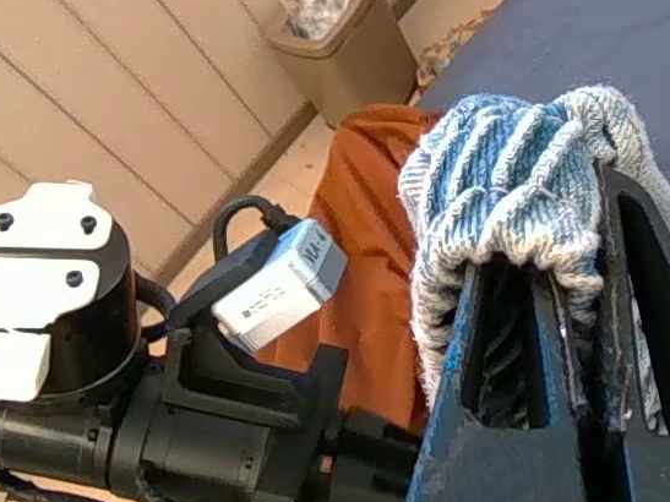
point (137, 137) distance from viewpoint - 1.64 m
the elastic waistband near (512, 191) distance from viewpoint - 0.11 m
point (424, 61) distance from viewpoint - 1.82 m
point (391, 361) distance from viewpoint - 0.77 m
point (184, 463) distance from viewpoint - 0.33 m
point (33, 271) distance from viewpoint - 0.29 m
